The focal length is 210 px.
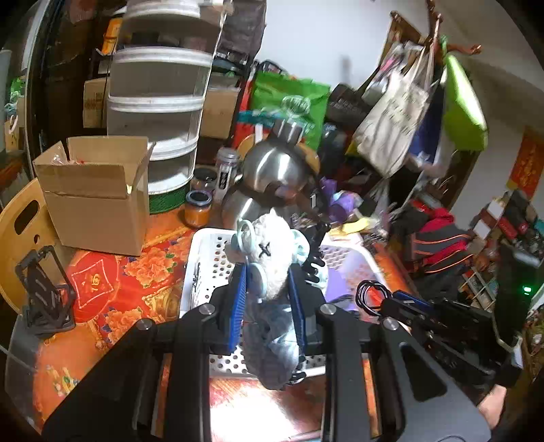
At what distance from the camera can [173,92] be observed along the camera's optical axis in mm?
329

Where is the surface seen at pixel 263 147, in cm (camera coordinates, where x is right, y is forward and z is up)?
(-0.6, 33.9, 11.3)

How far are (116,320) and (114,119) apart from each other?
37.8 cm

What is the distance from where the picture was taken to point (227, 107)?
75.9 cm

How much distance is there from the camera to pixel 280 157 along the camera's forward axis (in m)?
0.331

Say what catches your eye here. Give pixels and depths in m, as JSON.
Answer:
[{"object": "steel kettle", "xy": [272, 167], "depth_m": 0.334}, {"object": "open cardboard box", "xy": [99, 201], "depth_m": 0.253}, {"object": "plush toy", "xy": [269, 252], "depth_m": 0.115}]

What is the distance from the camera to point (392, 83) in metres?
0.552

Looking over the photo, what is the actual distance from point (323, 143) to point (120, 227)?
3.314 ft

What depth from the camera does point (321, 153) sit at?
1062mm

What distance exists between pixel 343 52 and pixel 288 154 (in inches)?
48.91

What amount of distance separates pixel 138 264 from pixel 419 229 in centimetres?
99.0

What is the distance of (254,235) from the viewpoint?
12.1cm

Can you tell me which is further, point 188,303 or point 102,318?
point 102,318

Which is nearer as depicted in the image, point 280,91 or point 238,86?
point 238,86

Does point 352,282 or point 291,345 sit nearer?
point 291,345

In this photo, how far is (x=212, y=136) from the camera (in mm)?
825

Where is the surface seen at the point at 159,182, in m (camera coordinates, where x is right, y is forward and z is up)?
(-0.254, 0.446, 0.076)

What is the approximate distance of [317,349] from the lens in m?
0.066
